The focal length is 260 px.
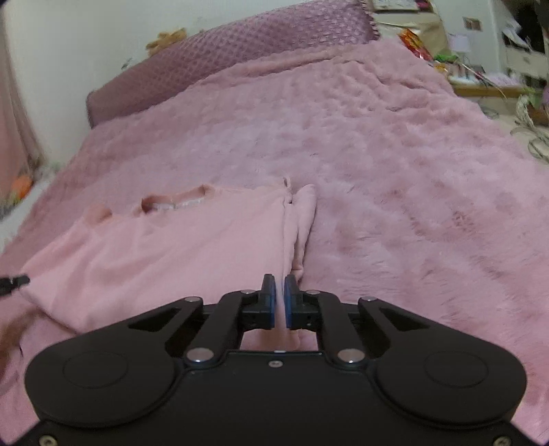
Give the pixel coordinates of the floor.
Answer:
[515, 103]

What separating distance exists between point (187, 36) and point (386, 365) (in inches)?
72.47

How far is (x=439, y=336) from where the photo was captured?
6.1 cm

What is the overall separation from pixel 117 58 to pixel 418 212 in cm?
198.9

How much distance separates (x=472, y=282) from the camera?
0.582 feet

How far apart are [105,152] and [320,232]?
3.583 ft

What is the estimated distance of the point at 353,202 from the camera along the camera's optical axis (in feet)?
1.03

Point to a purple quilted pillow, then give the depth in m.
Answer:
[220, 51], 1.128 m

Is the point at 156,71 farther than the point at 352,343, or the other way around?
the point at 156,71

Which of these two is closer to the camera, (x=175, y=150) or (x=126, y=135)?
(x=175, y=150)

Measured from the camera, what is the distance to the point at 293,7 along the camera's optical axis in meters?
1.02

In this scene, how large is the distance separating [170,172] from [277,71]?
2.870 ft

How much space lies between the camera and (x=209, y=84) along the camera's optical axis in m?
1.12

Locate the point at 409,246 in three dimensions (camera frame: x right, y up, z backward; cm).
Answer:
(13.4, -2.0, -23.5)

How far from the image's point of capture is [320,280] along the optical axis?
0.760 feet

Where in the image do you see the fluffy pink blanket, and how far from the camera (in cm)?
(395, 172), 34.7 cm

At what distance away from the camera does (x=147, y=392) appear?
4.3cm

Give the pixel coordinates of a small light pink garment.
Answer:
[178,247]

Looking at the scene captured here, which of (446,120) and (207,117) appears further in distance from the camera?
(207,117)

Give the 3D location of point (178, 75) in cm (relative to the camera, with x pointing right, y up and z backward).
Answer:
(-56.3, 85.0, -117.9)

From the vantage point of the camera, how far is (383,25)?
3.426ft
